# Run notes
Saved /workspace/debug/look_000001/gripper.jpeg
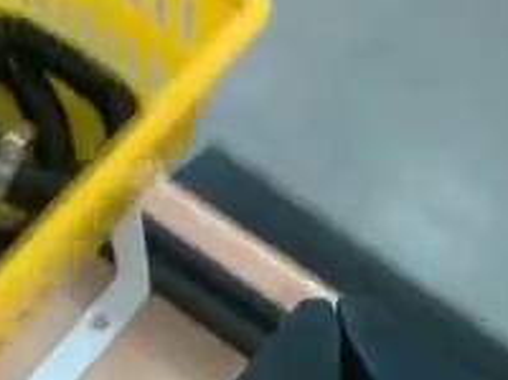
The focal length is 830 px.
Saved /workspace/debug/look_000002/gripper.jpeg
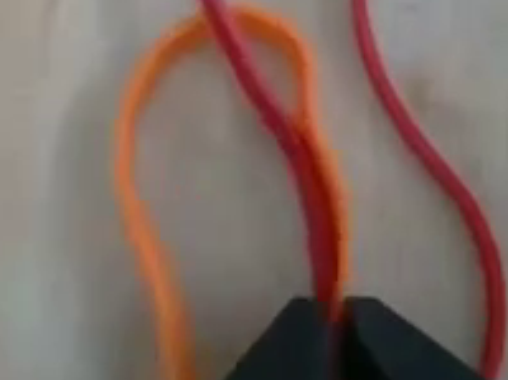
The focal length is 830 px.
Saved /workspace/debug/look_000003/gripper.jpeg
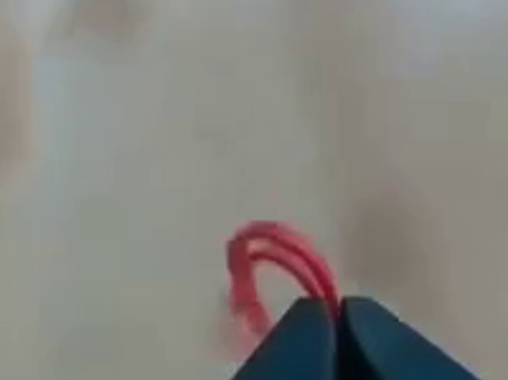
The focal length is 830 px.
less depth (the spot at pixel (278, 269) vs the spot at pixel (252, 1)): spot at pixel (278, 269)
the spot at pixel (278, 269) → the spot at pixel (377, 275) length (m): 0.03
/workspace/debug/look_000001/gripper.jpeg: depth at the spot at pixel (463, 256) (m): 1.32
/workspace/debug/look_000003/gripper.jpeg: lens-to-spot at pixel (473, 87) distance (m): 0.27
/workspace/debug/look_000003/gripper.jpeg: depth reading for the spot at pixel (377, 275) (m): 0.23
